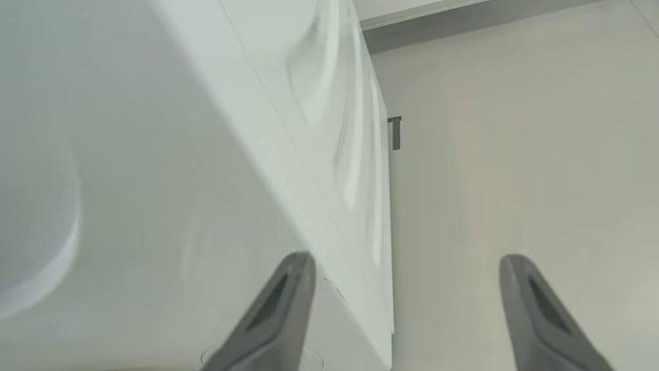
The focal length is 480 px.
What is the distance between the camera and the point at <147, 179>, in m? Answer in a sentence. From the lens, the point at <147, 179> is about 0.26m away.
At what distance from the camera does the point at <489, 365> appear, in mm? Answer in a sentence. In this image, the depth of the point at <489, 365> is roughly 420mm.
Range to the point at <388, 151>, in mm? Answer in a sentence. Looking through the camera, the point at <388, 151> is about 679mm away.
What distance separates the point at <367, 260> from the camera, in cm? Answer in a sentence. Measured from the camera, the point at <367, 260> is 41cm away.
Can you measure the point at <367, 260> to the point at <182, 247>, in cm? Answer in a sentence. Between the point at <367, 260> and the point at <182, 247>, the distance is 17cm.
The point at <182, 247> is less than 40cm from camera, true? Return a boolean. True
